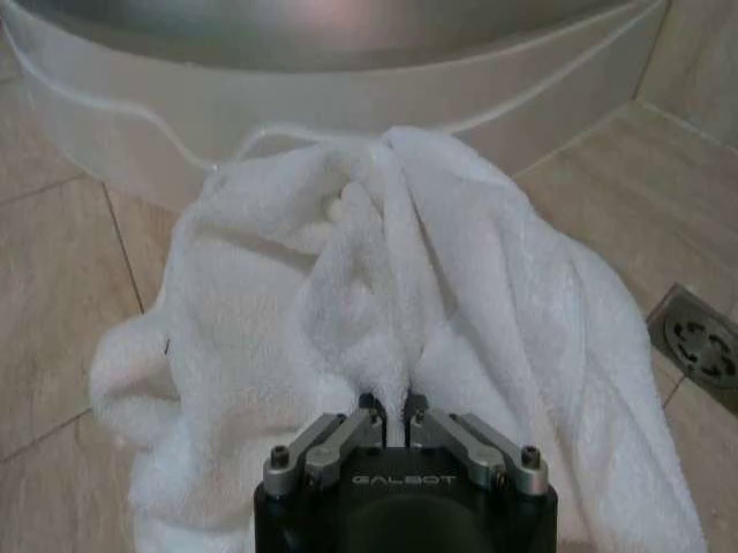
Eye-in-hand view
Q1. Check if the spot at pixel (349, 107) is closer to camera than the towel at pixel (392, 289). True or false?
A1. false

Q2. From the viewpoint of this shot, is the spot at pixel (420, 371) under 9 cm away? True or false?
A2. false

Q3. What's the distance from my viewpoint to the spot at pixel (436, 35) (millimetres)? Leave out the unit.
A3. 386

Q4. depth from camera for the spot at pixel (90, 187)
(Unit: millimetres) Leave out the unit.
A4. 508

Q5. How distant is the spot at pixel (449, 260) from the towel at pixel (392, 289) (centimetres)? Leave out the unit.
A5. 3.2

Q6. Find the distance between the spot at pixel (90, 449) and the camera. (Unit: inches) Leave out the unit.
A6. 13.0

